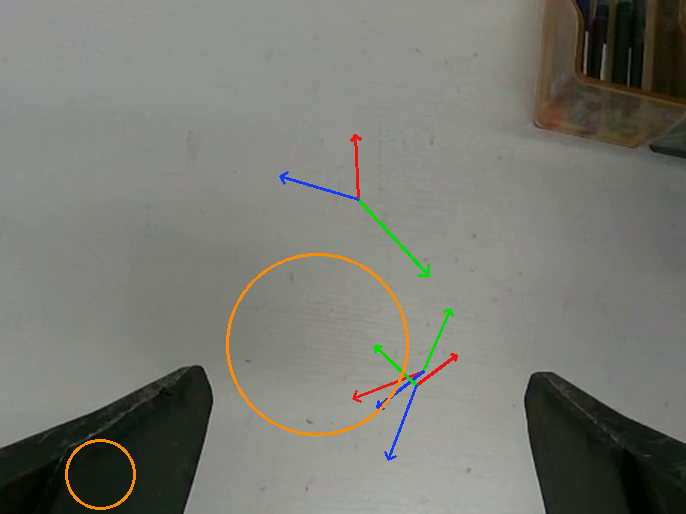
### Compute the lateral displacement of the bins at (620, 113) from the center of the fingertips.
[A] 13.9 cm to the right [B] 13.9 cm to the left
[A]

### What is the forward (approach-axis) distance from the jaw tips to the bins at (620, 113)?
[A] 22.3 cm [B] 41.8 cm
[A]

